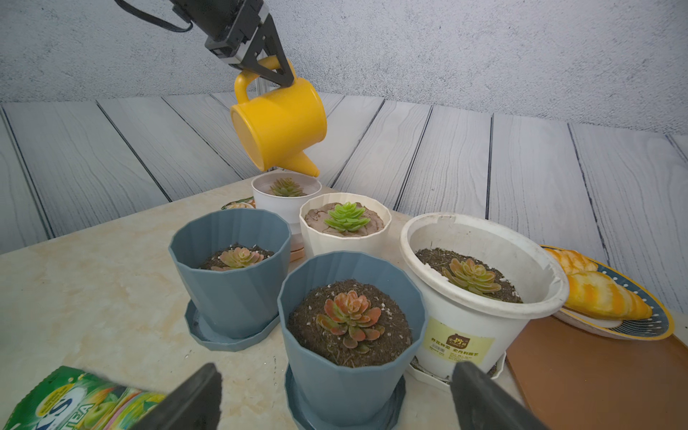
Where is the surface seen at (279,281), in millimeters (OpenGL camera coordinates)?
(-73, -59, -293)

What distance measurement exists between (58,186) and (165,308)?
0.41 meters

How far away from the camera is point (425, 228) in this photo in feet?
1.05

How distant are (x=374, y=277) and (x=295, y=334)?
104 mm

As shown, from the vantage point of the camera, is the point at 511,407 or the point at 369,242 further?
the point at 369,242

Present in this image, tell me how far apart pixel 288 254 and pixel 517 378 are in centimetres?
31.1

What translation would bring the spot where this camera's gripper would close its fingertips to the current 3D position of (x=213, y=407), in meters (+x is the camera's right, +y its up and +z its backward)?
(-0.045, -0.008, 0.010)

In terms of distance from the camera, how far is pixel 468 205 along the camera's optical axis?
0.56m

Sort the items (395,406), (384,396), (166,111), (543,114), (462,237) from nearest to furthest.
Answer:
(384,396)
(395,406)
(462,237)
(543,114)
(166,111)

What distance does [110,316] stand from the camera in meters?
0.33

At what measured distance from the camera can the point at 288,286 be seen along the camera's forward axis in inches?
9.40

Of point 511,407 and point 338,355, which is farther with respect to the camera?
point 338,355

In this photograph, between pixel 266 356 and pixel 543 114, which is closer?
pixel 266 356

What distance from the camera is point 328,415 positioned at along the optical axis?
0.703 feet

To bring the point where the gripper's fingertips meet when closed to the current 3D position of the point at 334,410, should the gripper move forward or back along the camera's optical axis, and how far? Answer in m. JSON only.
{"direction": "forward", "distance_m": 0.108}

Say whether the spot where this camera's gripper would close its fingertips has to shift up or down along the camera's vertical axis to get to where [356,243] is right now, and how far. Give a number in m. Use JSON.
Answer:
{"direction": "up", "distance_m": 0.034}

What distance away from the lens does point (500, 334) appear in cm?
22.7

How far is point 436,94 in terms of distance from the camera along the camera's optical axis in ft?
1.80

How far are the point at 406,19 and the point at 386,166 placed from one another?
30.2cm

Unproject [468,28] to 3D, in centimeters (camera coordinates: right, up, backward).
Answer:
(25.4, 36.9, -47.4)

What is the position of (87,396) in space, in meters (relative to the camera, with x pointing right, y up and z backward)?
(-0.248, -0.153, -0.236)

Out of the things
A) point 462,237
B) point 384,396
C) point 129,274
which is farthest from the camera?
point 129,274

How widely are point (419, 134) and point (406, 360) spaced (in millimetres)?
524

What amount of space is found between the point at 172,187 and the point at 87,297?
0.38 metres

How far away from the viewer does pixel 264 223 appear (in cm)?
35.7

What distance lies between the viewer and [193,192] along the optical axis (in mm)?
710

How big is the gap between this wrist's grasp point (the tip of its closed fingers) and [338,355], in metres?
0.13
